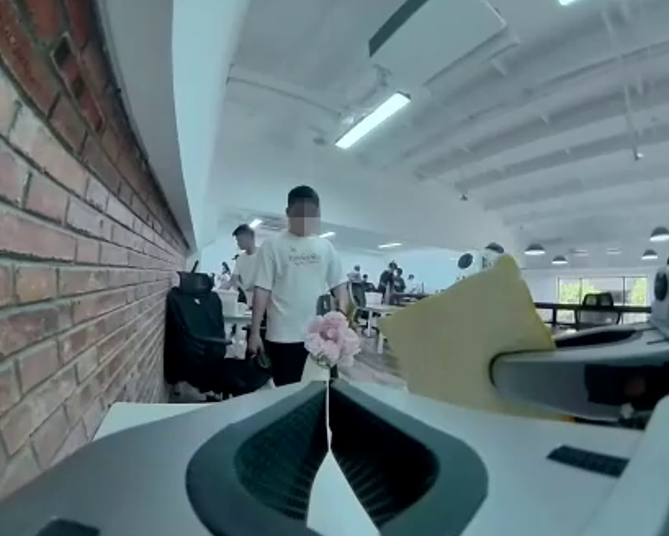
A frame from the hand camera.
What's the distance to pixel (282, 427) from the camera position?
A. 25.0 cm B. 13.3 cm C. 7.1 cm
C
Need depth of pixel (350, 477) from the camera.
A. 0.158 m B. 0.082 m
B
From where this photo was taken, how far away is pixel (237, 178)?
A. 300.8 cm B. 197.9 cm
A
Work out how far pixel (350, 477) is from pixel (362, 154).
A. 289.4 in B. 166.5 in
B
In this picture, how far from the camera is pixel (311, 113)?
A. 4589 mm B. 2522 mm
B
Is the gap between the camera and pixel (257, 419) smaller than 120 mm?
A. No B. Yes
B
